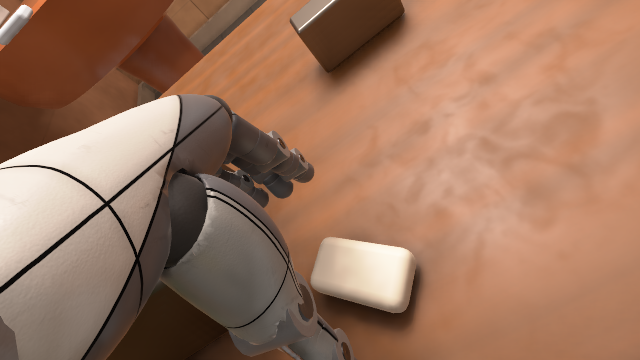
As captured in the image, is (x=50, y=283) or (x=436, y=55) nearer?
(x=50, y=283)

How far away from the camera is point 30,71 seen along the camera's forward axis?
0.98 meters

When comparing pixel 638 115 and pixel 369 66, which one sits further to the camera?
pixel 369 66

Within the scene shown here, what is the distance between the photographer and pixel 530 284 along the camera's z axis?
0.612ft

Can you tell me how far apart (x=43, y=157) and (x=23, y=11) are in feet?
3.04

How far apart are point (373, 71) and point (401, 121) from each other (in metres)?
0.07

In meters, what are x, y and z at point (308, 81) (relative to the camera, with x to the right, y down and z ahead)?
(-0.013, -0.110, 0.381)

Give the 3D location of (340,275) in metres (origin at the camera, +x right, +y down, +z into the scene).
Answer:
(0.014, 0.063, 0.226)

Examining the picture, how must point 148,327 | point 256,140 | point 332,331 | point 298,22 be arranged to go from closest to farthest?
1. point 332,331
2. point 256,140
3. point 148,327
4. point 298,22

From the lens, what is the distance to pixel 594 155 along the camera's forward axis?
19.8 centimetres

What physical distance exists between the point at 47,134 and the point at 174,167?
2.15 m

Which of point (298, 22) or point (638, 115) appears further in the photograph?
point (298, 22)

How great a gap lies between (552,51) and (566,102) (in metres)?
0.05

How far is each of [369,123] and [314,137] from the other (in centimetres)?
5.9

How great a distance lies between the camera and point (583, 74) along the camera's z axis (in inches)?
8.76

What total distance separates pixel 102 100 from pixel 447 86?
2569 millimetres

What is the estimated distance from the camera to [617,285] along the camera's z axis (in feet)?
0.55

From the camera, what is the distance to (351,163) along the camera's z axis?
29.4cm

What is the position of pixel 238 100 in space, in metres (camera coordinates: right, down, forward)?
(-0.106, -0.104, 0.444)

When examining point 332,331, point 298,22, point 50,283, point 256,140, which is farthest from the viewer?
point 298,22

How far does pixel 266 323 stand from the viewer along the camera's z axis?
99 millimetres

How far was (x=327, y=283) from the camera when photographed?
0.23 m

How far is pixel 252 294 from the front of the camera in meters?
0.09
